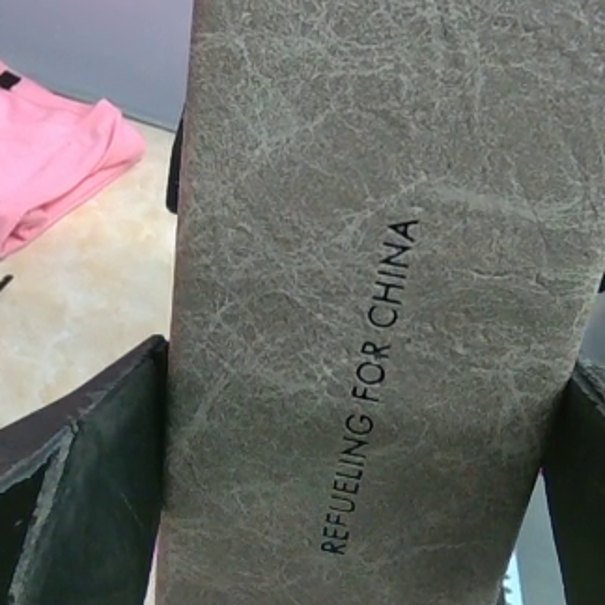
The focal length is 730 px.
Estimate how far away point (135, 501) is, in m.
0.118
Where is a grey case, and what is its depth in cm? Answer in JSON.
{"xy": [428, 55], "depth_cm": 9.7}
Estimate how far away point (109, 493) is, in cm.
10.6
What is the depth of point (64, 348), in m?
0.508
